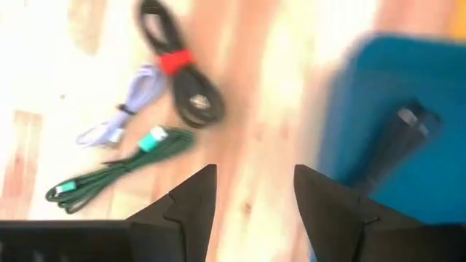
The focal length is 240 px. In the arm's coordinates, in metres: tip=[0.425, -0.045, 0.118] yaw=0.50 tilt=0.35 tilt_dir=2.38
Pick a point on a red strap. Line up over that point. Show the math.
Red strap: pixel (175, 60)
Spot straight below the gripper: (259, 148)
Error right in the image: about -0.075 m
Error up in the image: about 0.081 m
Image right, in the arm's axes = (cos(yaw), sin(yaw)) = (cos(0.50), sin(0.50)) = (0.878, 0.479)
Image up, in the arm's axes = (-sin(yaw), cos(yaw)) = (-0.479, 0.878)
Move = error right * image right + error up * image up = -0.075 * (0.878, 0.479) + 0.081 * (-0.479, 0.878) = (-0.105, 0.035) m
New position = tip + move = (0.425, -0.045) + (-0.105, 0.035) = (0.320, -0.010) m
Length of the move = sqrt((-0.105)^2 + 0.035^2) = 0.111 m
Lined up before the move (within 0.02 m)? 0.111 >= 0.02, so no
